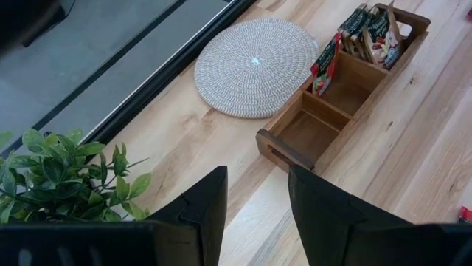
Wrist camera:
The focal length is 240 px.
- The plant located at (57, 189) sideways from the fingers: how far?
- Left 17.0 centimeters.
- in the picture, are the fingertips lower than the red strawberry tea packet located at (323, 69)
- Yes.
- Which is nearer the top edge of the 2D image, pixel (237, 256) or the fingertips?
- The fingertips.
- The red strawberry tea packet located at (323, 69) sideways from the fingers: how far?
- Right 8.9 centimeters.
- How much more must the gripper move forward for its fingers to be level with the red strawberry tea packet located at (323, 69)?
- 19.1 centimeters.
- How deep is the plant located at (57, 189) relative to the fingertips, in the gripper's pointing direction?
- 8.4 centimeters.
